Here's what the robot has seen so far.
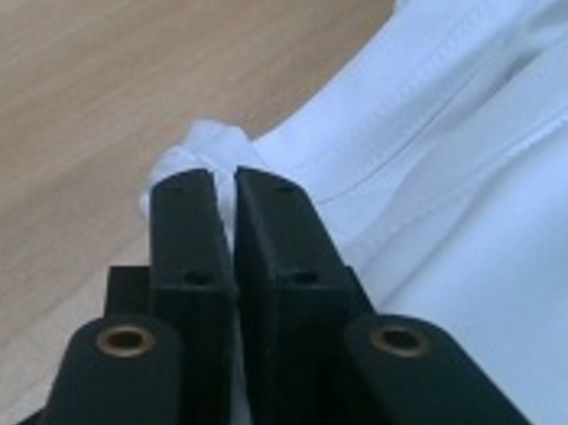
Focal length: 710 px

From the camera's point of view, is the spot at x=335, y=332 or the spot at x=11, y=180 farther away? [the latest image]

spot at x=11, y=180

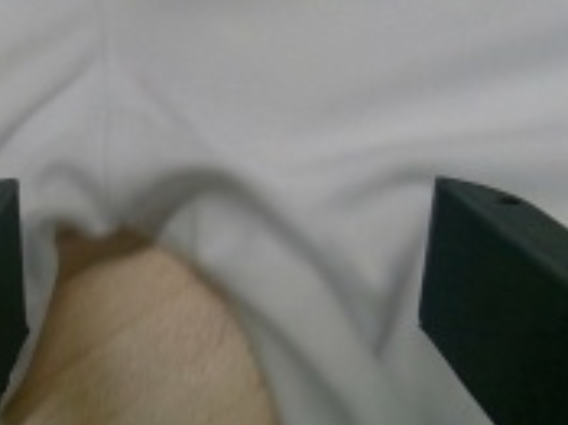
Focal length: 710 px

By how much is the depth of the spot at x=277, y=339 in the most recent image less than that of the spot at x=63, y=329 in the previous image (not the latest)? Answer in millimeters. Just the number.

32

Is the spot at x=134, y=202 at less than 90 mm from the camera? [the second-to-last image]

no

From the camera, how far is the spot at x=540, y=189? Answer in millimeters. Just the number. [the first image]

144

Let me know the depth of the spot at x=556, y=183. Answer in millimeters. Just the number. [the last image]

134

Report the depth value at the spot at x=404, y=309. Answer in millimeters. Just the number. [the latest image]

122

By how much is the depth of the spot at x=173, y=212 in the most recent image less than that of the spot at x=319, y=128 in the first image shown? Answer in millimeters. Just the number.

54

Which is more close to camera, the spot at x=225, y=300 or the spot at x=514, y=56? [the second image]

spot at x=225, y=300

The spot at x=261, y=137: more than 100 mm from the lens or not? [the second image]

yes

